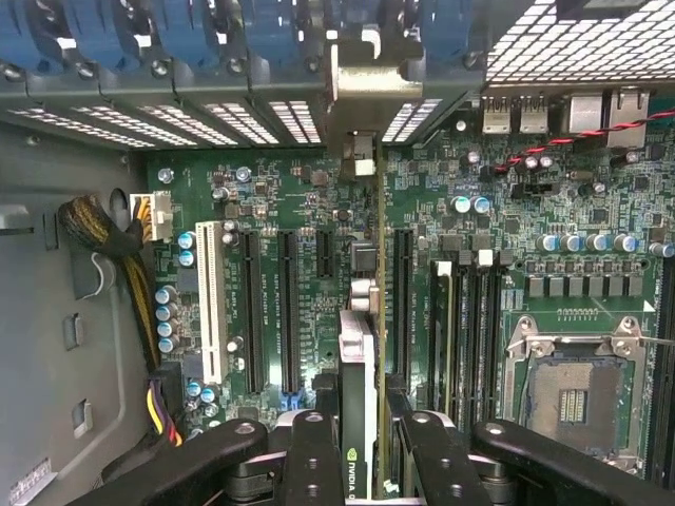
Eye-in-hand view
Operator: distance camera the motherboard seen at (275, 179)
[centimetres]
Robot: approx. 22.3 centimetres
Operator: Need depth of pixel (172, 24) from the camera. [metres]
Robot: approx. 0.096 metres
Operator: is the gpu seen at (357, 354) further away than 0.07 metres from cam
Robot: yes
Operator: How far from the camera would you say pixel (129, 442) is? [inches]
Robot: approx. 8.5 inches
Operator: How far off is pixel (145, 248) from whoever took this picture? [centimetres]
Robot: approx. 22.1 centimetres
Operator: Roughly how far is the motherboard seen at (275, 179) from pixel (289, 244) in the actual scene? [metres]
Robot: approx. 0.036 metres
